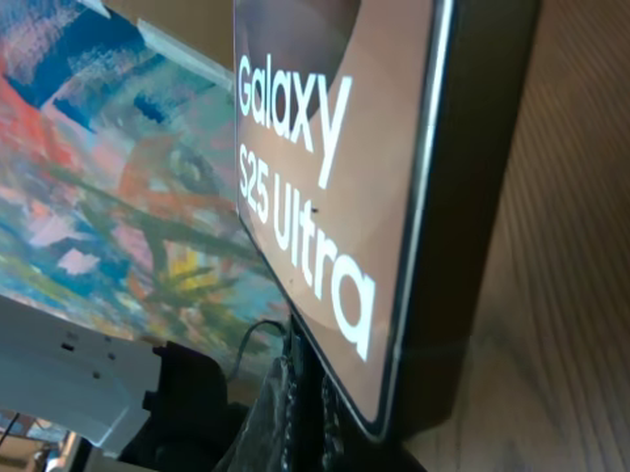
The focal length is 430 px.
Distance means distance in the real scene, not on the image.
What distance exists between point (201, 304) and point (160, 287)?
13.1 centimetres

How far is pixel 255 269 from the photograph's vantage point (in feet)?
3.707

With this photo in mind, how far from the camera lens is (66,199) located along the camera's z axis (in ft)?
3.187

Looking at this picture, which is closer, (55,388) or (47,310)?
(55,388)

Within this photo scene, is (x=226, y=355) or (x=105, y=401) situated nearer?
(x=105, y=401)

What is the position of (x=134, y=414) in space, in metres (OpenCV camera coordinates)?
(-0.129, 0.128, 0.298)

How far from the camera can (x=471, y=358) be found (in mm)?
289

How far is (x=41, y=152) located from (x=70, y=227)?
0.238 m

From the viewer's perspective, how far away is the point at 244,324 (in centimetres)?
134.1

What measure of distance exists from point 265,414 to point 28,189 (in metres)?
1.107

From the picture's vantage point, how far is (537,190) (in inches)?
11.83

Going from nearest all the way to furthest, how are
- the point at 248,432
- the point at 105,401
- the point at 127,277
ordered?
the point at 248,432, the point at 105,401, the point at 127,277

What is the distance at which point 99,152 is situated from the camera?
0.861m

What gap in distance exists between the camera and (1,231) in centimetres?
107.3

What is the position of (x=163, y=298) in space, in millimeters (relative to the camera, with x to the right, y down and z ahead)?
(-459, 188, 1270)

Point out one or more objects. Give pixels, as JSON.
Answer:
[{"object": "phone", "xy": [328, 156]}]

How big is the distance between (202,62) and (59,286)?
3.022 feet

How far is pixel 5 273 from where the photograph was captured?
122.0 centimetres
